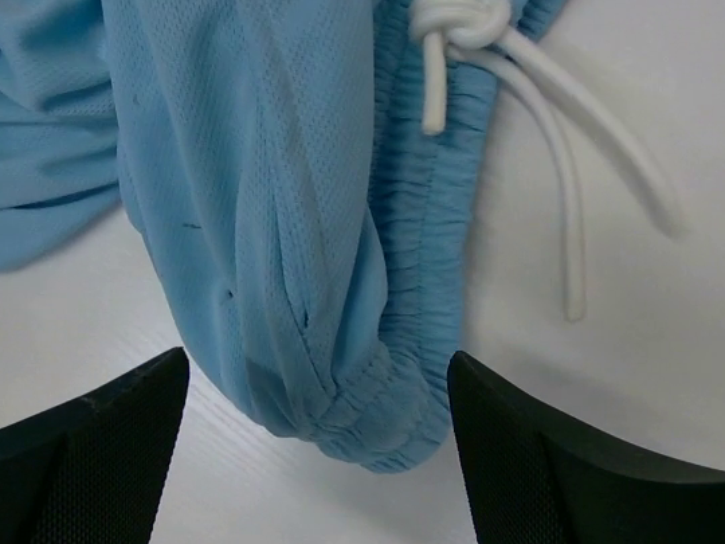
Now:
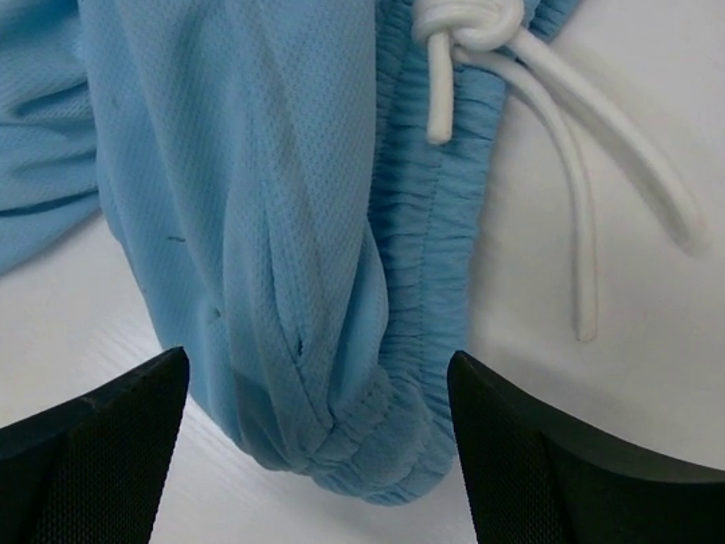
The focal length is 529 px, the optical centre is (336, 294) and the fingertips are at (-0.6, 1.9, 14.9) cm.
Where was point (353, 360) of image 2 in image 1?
[355, 334]
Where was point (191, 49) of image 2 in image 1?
[206, 49]
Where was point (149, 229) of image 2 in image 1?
[166, 217]
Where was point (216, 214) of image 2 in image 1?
[229, 200]
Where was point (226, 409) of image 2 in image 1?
[238, 383]
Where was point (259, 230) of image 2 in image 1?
[268, 213]
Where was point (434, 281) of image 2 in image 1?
[431, 263]
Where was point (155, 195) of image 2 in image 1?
[172, 185]
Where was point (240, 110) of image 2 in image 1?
[251, 105]
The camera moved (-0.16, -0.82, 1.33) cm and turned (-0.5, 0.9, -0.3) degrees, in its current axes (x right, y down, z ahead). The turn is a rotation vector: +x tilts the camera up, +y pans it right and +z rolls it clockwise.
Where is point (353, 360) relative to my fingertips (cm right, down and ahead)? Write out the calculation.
Match in image 1: (355, 334)
Lens distortion: small
Corrected for the turn = (355, 334) rotated by (0.5, -0.9, 0.3) degrees = (346, 329)
Disparity in y = 329 − 360 = -31 px
Pixels from centre = 329 − 294 = 35 px
Depth = (focal length × move down − pixels from centre × move ahead) ÷ disparity = (529 × (-0.82) − 35 × 1.33) ÷ (-31) = (-433.78 − 46.55) ÷ (-31) = -480.33 ÷ (-31) = 15.5 cm
Right of the camera = (x − centre x) × depth ÷ focal length = (353 − 336) × 15.5 ÷ 529 = 0.5 cm
Down from the camera = (y − centre y) × depth ÷ focal length = (360 − 294) × 15.5 ÷ 529 = 1.9 cm
From the fingertips = (right, down, depth) − fingertips = (0.5, 1.9, 15.5) − (-0.6, 1.9, 14.9) = (1.1, 0.0, 0.6) cm
If I closed now, would that point be between the fingertips? yes
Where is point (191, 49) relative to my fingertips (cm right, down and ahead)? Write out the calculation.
Match in image 1: (206, 49)
Lens distortion: small
Corrected for the turn = (206, 49) rotated by (0.5, -0.9, 0.3) degrees = (198, 42)
Disparity in x = 198 − 191 = 7 px, too small to triangulate
Depth ≈ 13.5 cm
Right of the camera = (x − centre x) × depth ÷ focal length = (191 − 336) × 13.5 ÷ 529 = -3.7 cm
Down from the camera = (y − centre y) × depth ÷ focal length = (49 − 294) × 13.5 ÷ 529 = -6.3 cm
From the fingertips = (right, down, depth) − fingertips = (-3.7, -6.3, 13.5) − (-0.6, 1.9, 14.9) = (-3.1, -8.2, -1.4) cm
If I closed now, would that point be between the fingertips? no
